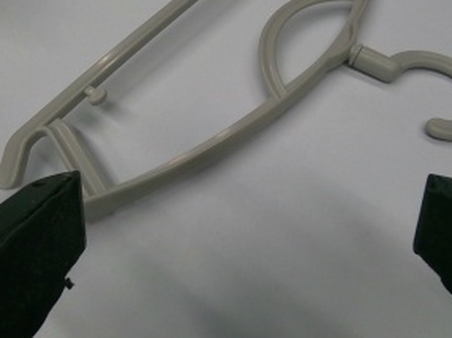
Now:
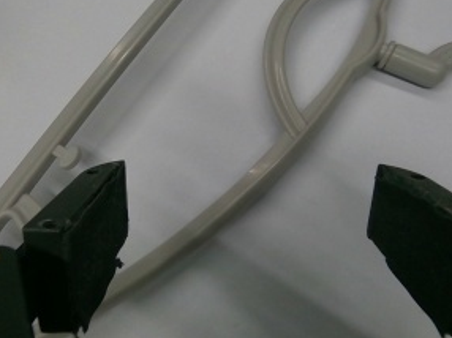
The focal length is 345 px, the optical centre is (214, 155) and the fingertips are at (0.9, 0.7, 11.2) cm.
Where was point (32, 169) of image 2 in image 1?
[65, 102]
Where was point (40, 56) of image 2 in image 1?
[75, 31]
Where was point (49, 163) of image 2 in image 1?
[81, 99]
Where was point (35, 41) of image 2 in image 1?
[72, 20]
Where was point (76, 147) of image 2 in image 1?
[104, 90]
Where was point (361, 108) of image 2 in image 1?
[332, 91]
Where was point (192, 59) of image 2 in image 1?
[201, 45]
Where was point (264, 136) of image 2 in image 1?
[254, 100]
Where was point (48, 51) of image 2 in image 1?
[82, 28]
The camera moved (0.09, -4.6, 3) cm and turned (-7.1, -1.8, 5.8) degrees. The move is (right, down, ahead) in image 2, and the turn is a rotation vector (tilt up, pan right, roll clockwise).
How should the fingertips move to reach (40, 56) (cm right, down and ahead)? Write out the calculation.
Same point in image 1: (75, 31)
Lens distortion: small
Corrected for the turn = (75, 31) rotated by (7.1, 1.8, -5.8) degrees = (66, -3)
Parallax in y = -3 - 56 = -59 px
Pixels from centre = -3 - 155 = -158 px
Depth = (focal length * move down - pixels from centre * move ahead) / parallax = (345 * (-4.6) - (-158) * 3) / (-59) = (-1587 - (-474)) / (-59) = -1113 / (-59) = 18.9 cm
Right of the camera ≈ -9.6 cm
Down from the camera ≈ -5.6 cm
From the fingertips = (right, down, depth) - fingertips = (-9.6, -5.6, 18.9) - (0.9, 0.7, 11.2) = (-10.5, -6.3, 7.7) cm
Would the fingertips close on that exact spot? no
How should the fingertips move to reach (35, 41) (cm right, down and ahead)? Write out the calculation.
Same point in image 1: (72, 20)
Lens distortion: small
Corrected for the turn = (72, 20) rotated by (7.1, 1.8, -5.8) degrees = (61, -14)
Parallax in y = -14 - 41 = -55 px
Pixels from centre = -14 - 155 = -169 px
Depth = (focal length * move down - pixels from centre * move ahead) / parallax = (345 * (-4.6) - (-169) * 3) / (-55) = (-1587 - (-507)) / (-55) = -1080 / (-55) = 19.6 cm
Right of the camera ≈ -10.3 cm
Down from the camera ≈ -6.6 cm
From the fingertips = (right, down, depth) - fingertips = (-10.3, -6.6, 19.6) - (0.9, 0.7, 11.2) = (-11.2, -7.3, 8.4) cm
Would the fingertips close on that exact spot? no
